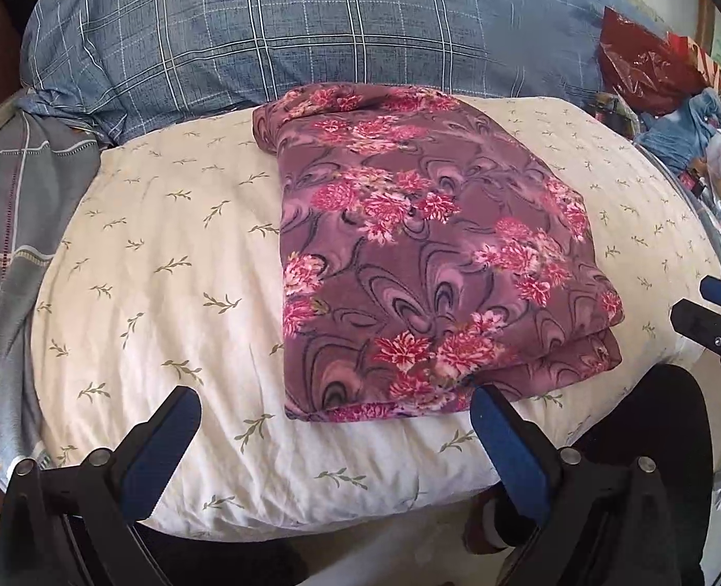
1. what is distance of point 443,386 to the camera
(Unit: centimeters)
14
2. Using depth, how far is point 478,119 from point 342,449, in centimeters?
27
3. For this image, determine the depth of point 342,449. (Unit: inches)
6
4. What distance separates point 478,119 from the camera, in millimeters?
241
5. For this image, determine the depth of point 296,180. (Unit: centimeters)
19
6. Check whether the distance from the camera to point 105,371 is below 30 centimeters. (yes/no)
Yes.
